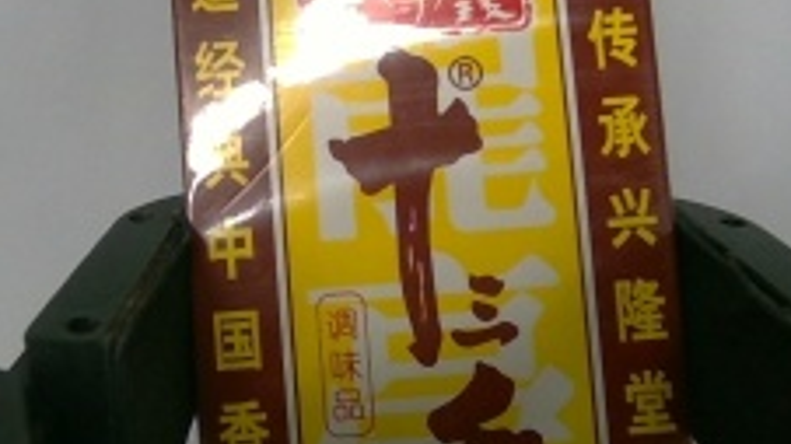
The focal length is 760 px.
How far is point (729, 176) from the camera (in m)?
0.121
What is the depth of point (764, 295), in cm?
6.9
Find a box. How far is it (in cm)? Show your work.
Location: (446, 442)
Endpoints: (186, 193), (664, 160)
Apparent span = √((664 − 186)² + (193 − 160)²) = 479 px
Real span ≈ 5.1 cm
Distance = focal length × real span ÷ apparent span = 760 × 5.1 ÷ 479 = 8.1 cm
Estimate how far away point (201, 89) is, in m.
0.083
